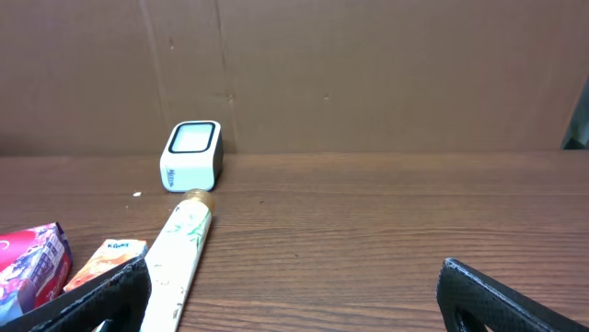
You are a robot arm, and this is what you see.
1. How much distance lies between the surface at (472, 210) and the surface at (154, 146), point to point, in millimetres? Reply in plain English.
Measured point to point, the surface at (472, 210) and the surface at (154, 146) are 633mm apart.
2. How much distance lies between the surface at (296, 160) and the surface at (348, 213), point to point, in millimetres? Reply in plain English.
Measured point to point, the surface at (296, 160) and the surface at (348, 213) are 205mm apart.
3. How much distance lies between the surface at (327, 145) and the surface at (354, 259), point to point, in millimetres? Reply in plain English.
Measured point to point, the surface at (327, 145) and the surface at (354, 259) are 324mm apart.
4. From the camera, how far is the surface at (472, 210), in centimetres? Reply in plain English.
Seen from the camera, the surface at (472, 210) lies at a depth of 42.8cm.
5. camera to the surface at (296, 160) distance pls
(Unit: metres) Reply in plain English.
From the viewpoint of this photo, the surface at (296, 160) is 0.613m away.
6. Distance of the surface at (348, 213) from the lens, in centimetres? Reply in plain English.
The surface at (348, 213) has a depth from the camera of 43.8cm.
